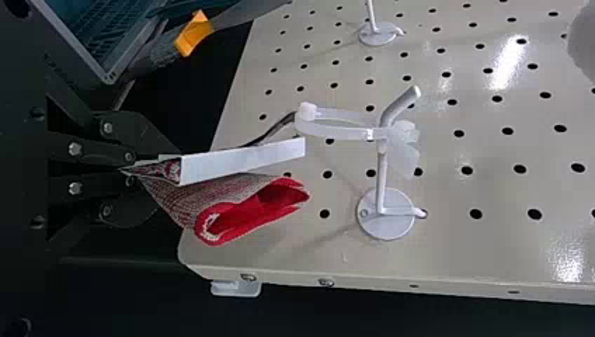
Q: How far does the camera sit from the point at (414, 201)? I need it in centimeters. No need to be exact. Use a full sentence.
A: The depth at the point at (414, 201) is 18 cm.
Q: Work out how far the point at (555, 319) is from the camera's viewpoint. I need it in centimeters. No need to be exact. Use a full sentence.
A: Relative to the camera, the point at (555, 319) sits at a depth of 18 cm.
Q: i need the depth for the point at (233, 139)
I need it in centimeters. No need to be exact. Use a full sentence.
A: The picture puts the point at (233, 139) at a depth of 25 cm.
